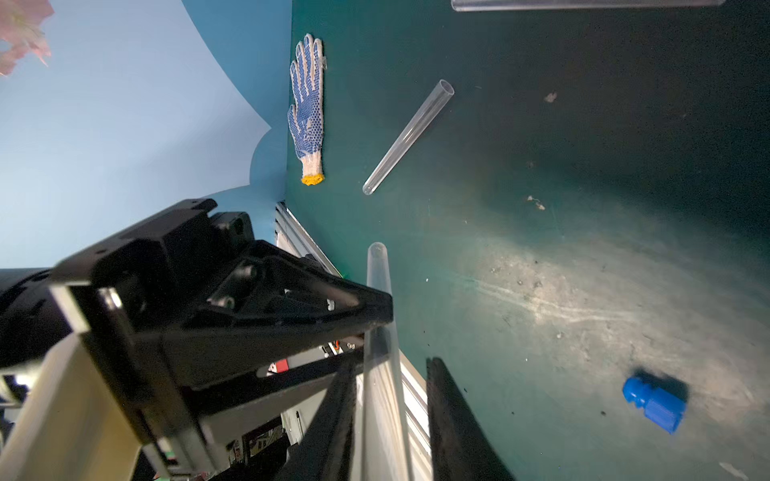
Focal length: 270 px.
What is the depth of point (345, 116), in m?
0.359
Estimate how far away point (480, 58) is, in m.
0.199
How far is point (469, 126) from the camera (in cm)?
21.1
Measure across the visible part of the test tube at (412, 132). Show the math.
Actual span ~ 14.7 cm
Edges: (366, 194), (449, 83)
Span in the image = sqrt((449 - 366)**2 + (194 - 83)**2) = 139 px
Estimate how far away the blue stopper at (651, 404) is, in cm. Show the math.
Actual span ~ 1.4 cm
Edges: (645, 414), (662, 389)
Span in the image = sqrt((662 - 645)**2 + (414 - 389)**2) = 30 px
Depth = focal length * actual span / span in the image = 270 * 1.4 / 30 = 12.6 cm
